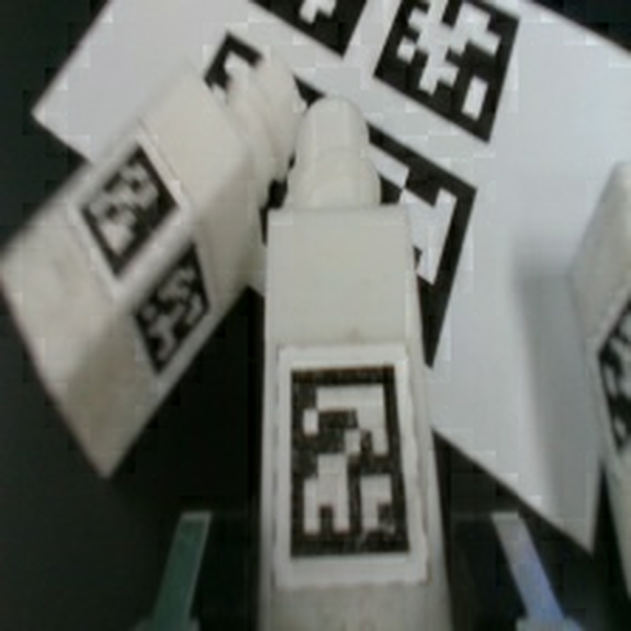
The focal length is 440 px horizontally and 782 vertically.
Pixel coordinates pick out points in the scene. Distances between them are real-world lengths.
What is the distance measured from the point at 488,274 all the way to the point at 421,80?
5.7 centimetres

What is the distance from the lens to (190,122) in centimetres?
13.2

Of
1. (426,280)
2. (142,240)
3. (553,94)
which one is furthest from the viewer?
(553,94)

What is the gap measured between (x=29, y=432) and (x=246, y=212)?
75mm

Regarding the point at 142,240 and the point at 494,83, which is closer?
the point at 142,240

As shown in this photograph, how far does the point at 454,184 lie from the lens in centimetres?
16.5

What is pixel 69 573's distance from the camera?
0.403 feet

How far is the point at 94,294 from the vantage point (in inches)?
4.52

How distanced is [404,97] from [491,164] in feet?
0.121

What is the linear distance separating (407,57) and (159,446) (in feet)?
0.423

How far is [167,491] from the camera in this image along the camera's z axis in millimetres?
130

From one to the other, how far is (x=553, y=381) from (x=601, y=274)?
0.074ft

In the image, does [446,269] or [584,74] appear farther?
[584,74]

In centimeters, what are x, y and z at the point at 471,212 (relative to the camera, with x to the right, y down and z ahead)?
(5.5, -2.0, 16.0)

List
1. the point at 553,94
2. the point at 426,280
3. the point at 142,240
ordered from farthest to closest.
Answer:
the point at 553,94 → the point at 426,280 → the point at 142,240

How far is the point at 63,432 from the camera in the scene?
0.443ft

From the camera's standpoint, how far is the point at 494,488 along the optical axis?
13.0 centimetres

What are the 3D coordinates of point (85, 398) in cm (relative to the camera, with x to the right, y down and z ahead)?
(-6.0, 1.3, 11.5)

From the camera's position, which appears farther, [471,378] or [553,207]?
[553,207]

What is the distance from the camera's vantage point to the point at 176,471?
0.431ft

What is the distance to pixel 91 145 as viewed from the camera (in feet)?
0.561

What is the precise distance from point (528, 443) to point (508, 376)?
13 mm

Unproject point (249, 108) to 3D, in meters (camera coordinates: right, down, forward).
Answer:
(-0.022, -0.036, 0.141)
